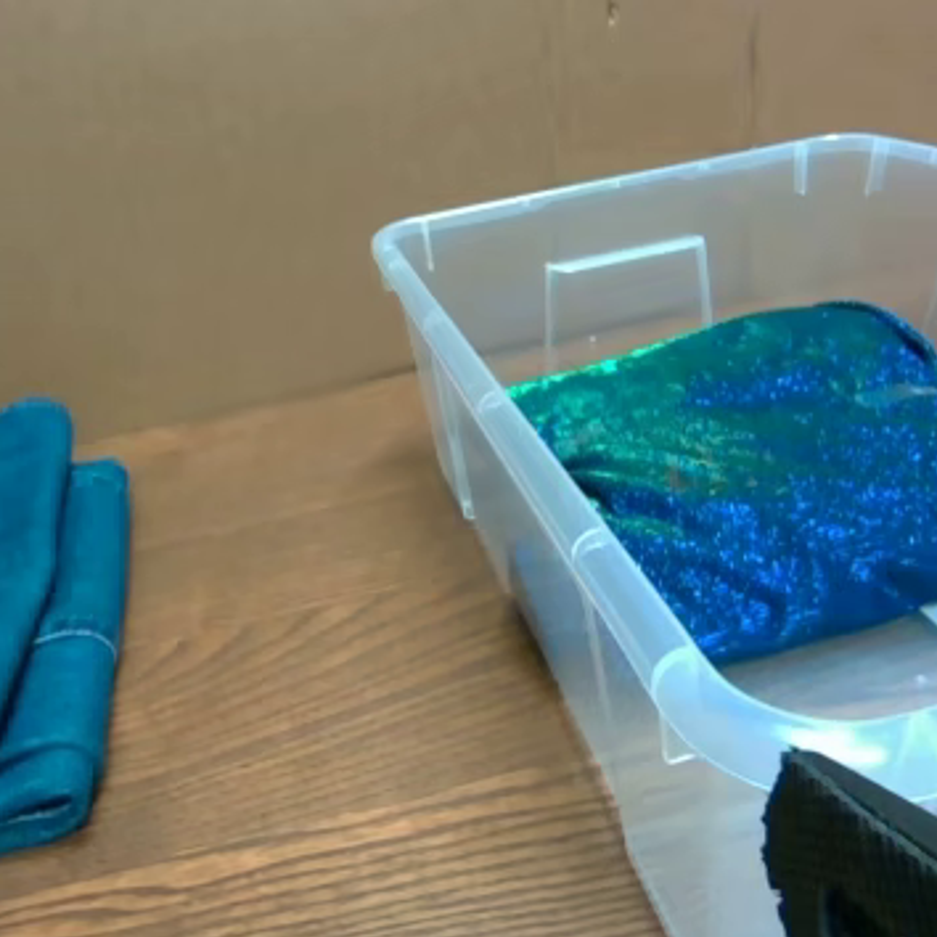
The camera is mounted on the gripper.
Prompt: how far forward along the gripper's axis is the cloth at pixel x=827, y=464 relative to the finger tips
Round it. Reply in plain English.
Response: Around 24 cm forward.

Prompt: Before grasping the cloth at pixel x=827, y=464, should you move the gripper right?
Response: yes

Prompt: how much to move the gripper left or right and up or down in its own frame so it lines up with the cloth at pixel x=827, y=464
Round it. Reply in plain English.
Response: Move the gripper 19 cm right and 7 cm down.

